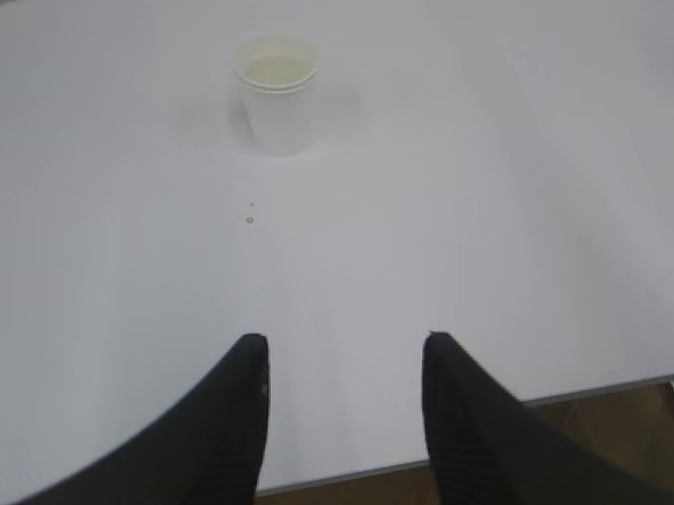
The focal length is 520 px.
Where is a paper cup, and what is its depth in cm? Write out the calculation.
Pixel: (275, 68)
Endpoints: (275, 36), (275, 155)
Apparent size = 155 - 36 = 119 px
Physical size ≈ 10.4 cm
Distance = focal length · physical size / apparent size = 520 · 10.4 / 119 = 45.4 cm
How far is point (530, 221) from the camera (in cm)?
44.5
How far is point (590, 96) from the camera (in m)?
0.541
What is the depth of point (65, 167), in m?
0.480
